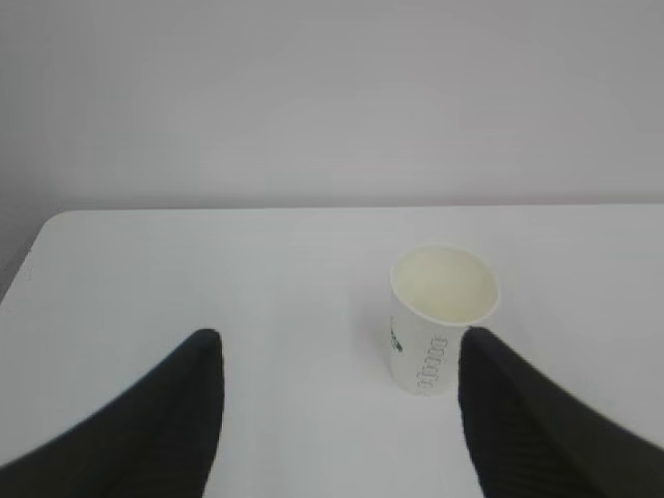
Measure the straight-line distance from the point at (129, 280) to the point at (176, 259). [inches] Round it. Roughly 2 inches
For this image, determine the depth of the point at (113, 359). [inches] Round it. Roughly 19 inches
Work out how far the point at (340, 224) is from the camera's viewpoint. [inches] Round it. Roughly 25 inches
Please tell me the depth of the point at (508, 42) as seen from the camera. [inches] Round it. Roughly 21 inches
What depth would a depth sensor at the camera report for the point at (176, 259) in inches? Round it. Roughly 23 inches
Range to the point at (129, 280) in inches? Round it. Roughly 22 inches
